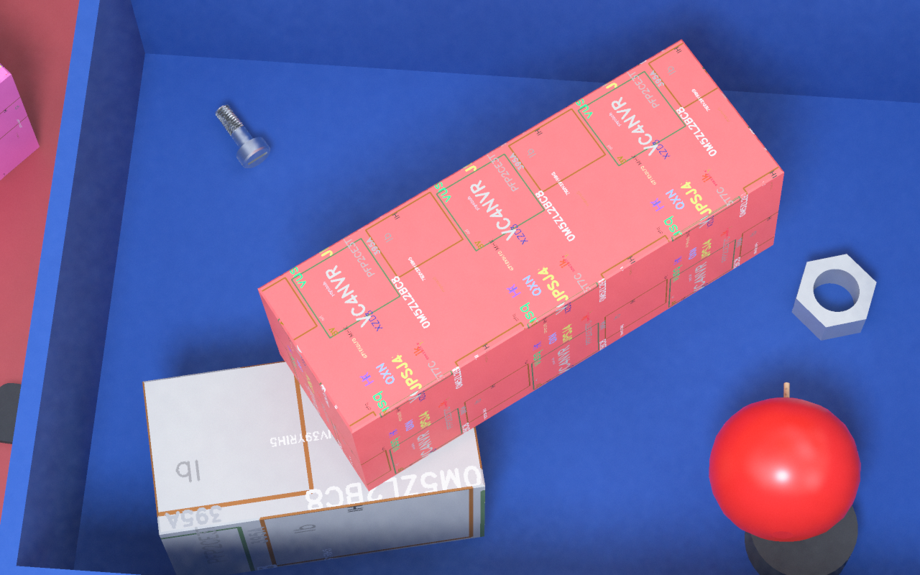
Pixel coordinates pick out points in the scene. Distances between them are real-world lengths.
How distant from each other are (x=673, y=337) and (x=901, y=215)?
0.12 meters

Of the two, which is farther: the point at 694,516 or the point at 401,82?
the point at 401,82

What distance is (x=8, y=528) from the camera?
0.93 meters

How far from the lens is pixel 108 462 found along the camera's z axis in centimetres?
106.3

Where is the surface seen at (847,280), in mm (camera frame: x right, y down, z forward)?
(175, -3, 1084)

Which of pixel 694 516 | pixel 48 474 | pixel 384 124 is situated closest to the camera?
pixel 48 474

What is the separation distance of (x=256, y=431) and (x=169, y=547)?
60mm

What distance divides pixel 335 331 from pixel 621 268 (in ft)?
0.37

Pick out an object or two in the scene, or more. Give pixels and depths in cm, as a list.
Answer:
- box (287, 479): 98.2 cm

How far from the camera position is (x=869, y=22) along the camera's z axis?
1.06 m

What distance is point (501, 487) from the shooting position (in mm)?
1058

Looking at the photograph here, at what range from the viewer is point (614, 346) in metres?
1.08

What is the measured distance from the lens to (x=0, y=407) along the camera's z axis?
1.07 metres

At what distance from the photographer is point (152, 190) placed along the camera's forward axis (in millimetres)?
1112

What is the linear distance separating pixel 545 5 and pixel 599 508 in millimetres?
223

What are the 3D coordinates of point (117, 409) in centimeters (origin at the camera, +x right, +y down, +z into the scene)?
(-15.2, 5.4, 107.2)

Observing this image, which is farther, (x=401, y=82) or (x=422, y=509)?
(x=401, y=82)

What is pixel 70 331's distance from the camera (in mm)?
1001
